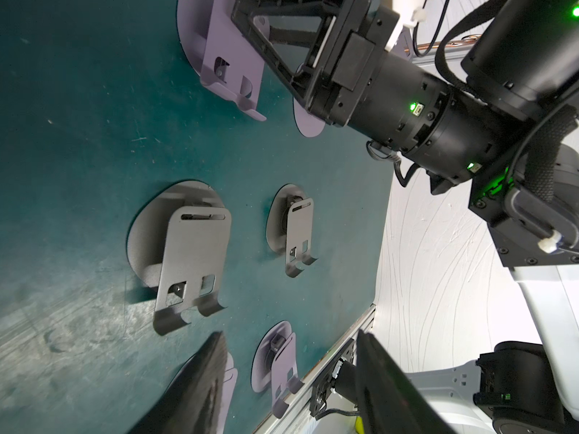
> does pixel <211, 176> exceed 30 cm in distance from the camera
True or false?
False.
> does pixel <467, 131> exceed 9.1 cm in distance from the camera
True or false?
True.
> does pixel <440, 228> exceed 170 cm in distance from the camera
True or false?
False.
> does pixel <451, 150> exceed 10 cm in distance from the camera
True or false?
True.
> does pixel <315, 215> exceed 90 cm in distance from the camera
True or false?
False.
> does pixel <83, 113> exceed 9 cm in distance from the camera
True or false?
True.
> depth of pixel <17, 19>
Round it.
I'd say 11 cm.
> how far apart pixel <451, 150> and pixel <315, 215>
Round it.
It comes to 22 cm.
